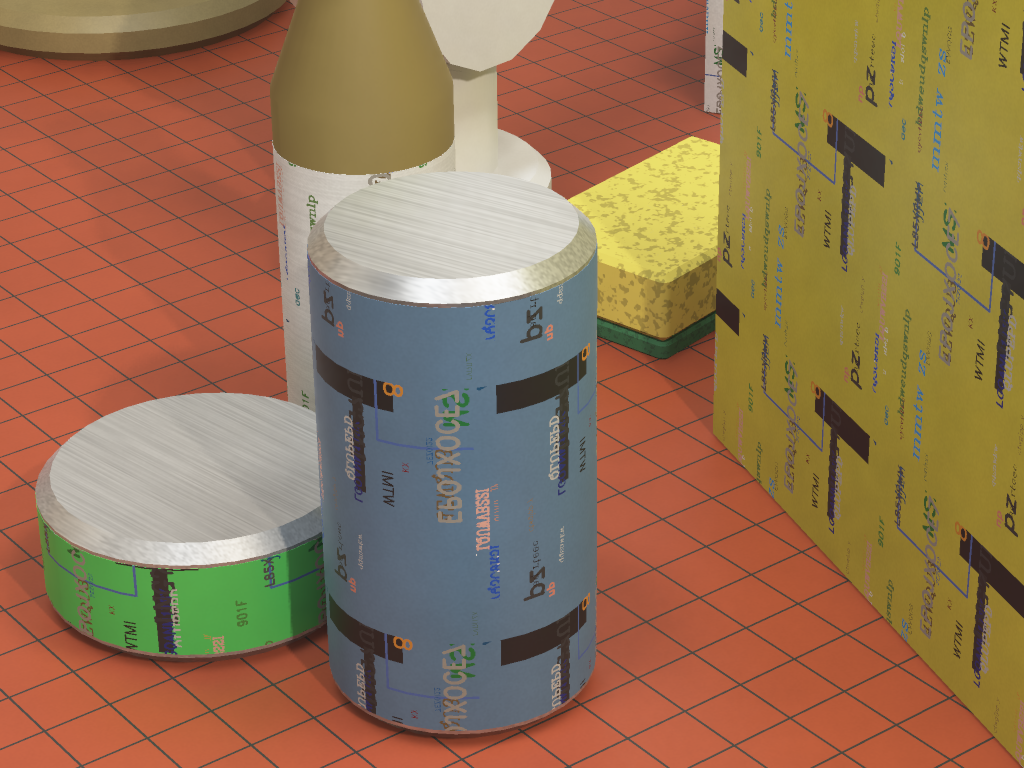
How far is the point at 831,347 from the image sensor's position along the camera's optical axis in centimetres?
68.8

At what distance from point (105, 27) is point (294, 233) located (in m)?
0.33

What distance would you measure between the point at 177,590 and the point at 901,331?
18.7 centimetres

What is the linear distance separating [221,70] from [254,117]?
0.05 m

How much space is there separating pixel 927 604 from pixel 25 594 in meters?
0.23

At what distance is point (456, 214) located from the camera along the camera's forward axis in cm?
61.7

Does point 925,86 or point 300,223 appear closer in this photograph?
point 925,86

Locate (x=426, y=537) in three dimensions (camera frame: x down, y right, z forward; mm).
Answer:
(35, -19, 615)

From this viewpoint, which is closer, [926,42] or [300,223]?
[926,42]

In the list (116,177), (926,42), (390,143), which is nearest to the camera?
(926,42)

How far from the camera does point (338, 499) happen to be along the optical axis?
2.056 ft

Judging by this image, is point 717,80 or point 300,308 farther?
point 717,80

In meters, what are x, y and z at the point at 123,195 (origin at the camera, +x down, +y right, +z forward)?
(-0.065, -0.133, 0.927)

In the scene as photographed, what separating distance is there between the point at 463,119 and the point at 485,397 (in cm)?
24.8

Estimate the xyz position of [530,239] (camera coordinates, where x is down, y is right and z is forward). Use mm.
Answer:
(-32, 4, 605)

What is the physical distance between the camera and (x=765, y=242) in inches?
28.13

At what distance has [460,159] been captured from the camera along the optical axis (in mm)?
837

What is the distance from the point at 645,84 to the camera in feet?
3.31

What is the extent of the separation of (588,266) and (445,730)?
0.12m

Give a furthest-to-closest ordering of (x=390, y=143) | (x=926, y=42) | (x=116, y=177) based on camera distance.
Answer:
(x=116, y=177) > (x=390, y=143) > (x=926, y=42)

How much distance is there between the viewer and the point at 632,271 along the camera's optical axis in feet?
2.65

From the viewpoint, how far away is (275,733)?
2.128 ft

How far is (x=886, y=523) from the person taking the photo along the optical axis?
2.219ft
